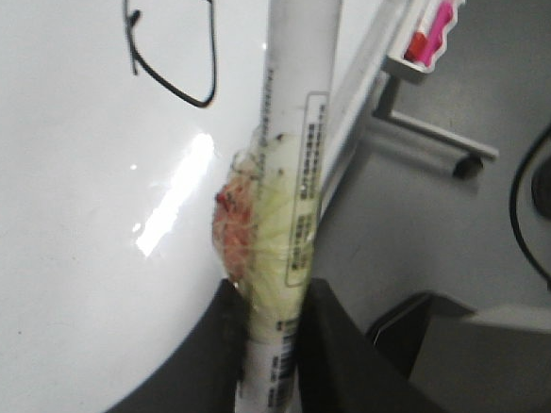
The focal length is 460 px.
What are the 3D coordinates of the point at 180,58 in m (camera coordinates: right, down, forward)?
(-0.049, -0.076, 0.235)

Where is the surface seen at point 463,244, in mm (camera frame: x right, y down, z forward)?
(470, 94, 1176)

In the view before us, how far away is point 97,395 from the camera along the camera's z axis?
0.683 ft

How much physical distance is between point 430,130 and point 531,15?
52.6cm

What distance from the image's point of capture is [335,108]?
0.288 metres

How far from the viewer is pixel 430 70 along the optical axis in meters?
0.496

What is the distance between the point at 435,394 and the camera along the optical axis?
69.0 cm

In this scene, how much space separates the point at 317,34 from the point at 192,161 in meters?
0.168

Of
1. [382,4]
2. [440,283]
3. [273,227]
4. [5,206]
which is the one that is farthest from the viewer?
[440,283]

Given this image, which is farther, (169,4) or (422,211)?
(422,211)

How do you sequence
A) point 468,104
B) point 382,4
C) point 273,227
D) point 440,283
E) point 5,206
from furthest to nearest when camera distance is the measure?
point 468,104 > point 440,283 > point 382,4 > point 5,206 > point 273,227

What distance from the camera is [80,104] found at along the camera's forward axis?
0.210 meters

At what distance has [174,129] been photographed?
23.2cm

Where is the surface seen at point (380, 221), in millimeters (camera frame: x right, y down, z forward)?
(266, 37, 1181)

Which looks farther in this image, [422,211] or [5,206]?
[422,211]

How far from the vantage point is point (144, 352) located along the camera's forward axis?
0.720 ft

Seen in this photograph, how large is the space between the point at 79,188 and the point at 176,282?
63mm

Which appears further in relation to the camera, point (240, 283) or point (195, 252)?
point (195, 252)

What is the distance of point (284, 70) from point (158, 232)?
16.3 centimetres

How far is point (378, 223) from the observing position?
1.178 metres

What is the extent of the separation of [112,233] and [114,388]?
0.224 feet

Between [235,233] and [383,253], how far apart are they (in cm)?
109.4

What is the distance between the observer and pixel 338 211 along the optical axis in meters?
1.186
